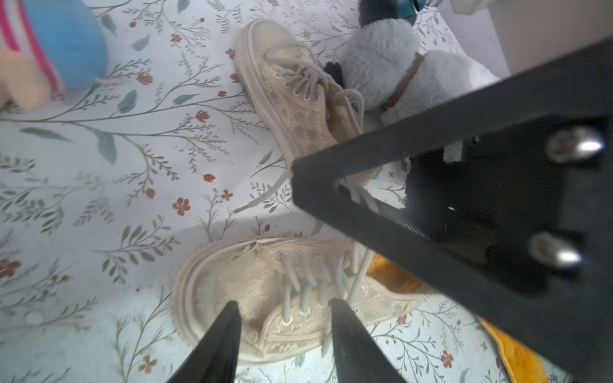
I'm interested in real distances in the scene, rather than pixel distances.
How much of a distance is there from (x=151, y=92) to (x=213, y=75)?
0.07m

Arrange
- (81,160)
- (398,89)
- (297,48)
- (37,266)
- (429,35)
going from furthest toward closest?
(429,35) → (398,89) → (297,48) → (81,160) → (37,266)

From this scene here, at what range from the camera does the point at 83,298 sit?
0.17m

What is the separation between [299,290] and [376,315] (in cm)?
7.1

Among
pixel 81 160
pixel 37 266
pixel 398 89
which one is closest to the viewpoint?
pixel 37 266

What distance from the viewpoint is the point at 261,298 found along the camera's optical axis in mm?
184

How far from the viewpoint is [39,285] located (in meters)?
0.16

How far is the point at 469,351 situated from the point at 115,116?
469mm

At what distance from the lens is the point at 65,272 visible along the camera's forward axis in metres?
0.17

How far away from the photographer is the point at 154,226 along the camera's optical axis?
19.8 cm

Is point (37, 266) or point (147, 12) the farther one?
point (147, 12)

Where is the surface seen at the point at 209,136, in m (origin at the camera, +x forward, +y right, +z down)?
(0.241, -0.092, -0.056)

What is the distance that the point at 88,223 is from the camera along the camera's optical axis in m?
0.18

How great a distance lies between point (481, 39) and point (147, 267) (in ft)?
2.67

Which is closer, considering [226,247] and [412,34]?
[226,247]

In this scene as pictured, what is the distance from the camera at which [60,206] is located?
181 millimetres

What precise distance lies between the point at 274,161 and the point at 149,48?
0.629ft

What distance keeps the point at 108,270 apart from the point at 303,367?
0.19m

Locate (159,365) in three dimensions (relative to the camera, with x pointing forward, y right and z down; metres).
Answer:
(0.169, -0.104, 0.130)

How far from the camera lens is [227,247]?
0.609 feet

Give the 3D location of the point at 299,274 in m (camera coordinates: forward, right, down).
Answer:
(0.171, 0.006, 0.063)

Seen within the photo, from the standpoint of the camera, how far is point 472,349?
0.856ft

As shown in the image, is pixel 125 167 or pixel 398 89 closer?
pixel 125 167
